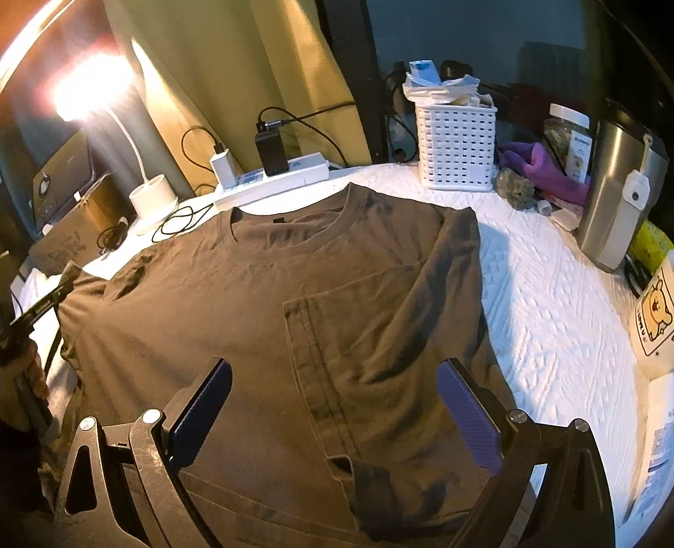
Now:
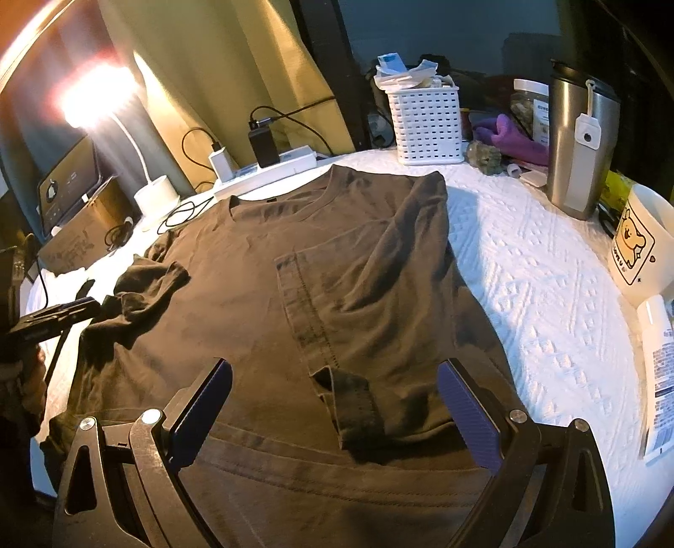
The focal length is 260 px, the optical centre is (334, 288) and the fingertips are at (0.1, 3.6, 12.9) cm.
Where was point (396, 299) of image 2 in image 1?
[421, 374]
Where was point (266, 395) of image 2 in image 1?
[277, 468]
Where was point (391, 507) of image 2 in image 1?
out of view
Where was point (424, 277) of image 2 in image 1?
[454, 350]
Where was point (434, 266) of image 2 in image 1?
[467, 339]
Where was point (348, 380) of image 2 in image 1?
[369, 474]
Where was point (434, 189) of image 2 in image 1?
[467, 233]
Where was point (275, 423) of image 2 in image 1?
[287, 497]
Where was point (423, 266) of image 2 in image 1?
[454, 336]
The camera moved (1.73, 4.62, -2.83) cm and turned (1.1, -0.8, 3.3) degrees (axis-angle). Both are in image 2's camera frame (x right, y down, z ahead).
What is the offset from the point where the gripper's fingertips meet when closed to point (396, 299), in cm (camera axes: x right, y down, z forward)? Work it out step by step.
Same point in image 1: (421, 374)
Lens distortion: too large to triangulate
Depth ≈ 17.8 cm
Right of the camera = (x - centre x) × depth / focal length = (396 - 334) × 17.8 / 260 = 4.2 cm
Down from the camera = (y - centre y) × depth / focal length = (299 - 288) × 17.8 / 260 = 0.8 cm
From the fingertips = (right, down, depth) - fingertips = (4.2, 0.8, 17.8) - (0.1, 3.6, 12.9) = (4.1, -2.8, 4.9) cm
Would the fingertips close on that exact spot? no
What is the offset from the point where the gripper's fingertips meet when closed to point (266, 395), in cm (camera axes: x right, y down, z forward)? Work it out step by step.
Same point in image 1: (277, 468)
Lens distortion: too large to triangulate
Depth ≈ 15.6 cm
Right of the camera ≈ -4.5 cm
Down from the camera ≈ 7.0 cm
From the fingertips = (right, down, depth) - fingertips = (-4.5, 7.0, 15.6) - (0.1, 3.6, 12.9) = (-4.6, 3.4, 2.7) cm
Would the fingertips close on that exact spot? no
